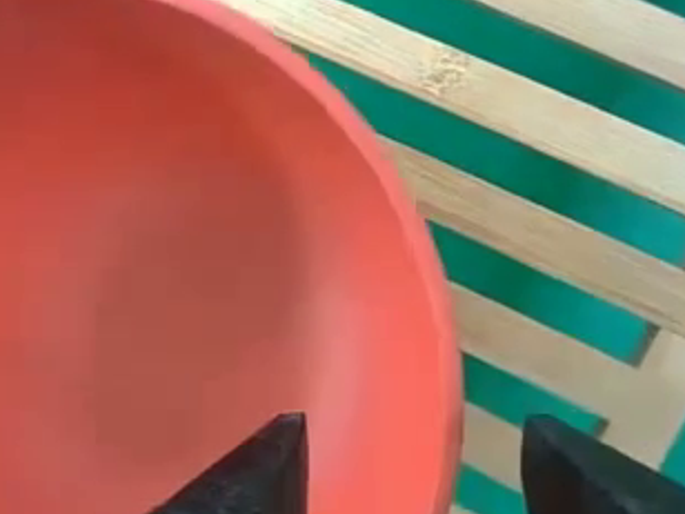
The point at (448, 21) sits 0.35 m from the camera.
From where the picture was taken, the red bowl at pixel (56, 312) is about 0.18 m away.
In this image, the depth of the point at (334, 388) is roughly 0.16 m.
